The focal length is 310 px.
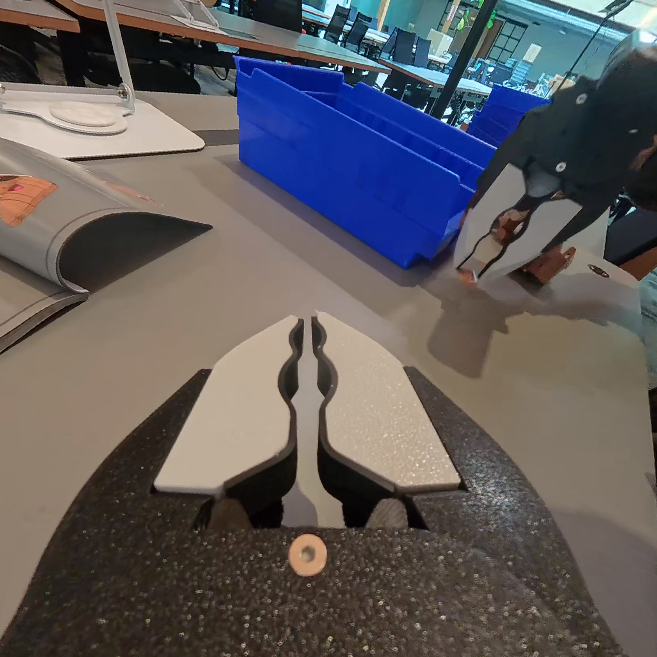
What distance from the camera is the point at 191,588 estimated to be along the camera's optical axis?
0.142 feet

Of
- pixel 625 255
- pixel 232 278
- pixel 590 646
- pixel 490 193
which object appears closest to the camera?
pixel 590 646

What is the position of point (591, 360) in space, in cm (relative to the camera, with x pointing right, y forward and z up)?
(26.6, 33.7, -3.3)

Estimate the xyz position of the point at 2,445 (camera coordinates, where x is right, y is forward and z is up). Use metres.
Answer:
(-0.146, 0.129, -0.052)

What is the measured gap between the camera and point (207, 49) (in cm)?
165.4

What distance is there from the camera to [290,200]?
0.379m

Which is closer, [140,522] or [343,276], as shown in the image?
[140,522]

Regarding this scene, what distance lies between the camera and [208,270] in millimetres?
251

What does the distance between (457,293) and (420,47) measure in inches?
209.29

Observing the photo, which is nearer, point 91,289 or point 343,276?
point 91,289

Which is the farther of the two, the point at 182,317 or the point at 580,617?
the point at 182,317

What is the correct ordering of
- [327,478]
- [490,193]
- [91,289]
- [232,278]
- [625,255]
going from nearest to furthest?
[327,478] → [91,289] → [232,278] → [490,193] → [625,255]

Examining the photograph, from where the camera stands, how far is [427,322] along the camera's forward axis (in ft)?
0.967

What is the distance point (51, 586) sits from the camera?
0.149 feet

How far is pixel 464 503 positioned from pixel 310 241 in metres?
0.300

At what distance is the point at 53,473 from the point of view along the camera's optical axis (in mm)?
129

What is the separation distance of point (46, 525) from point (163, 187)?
30.2 cm

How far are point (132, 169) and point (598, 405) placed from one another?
496mm

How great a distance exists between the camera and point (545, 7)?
503.5 cm

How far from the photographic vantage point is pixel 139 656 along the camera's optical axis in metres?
0.037

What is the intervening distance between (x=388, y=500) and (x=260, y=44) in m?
2.271

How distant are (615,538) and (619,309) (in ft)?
1.190

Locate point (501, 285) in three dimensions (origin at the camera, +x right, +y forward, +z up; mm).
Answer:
(205, 394, 51)
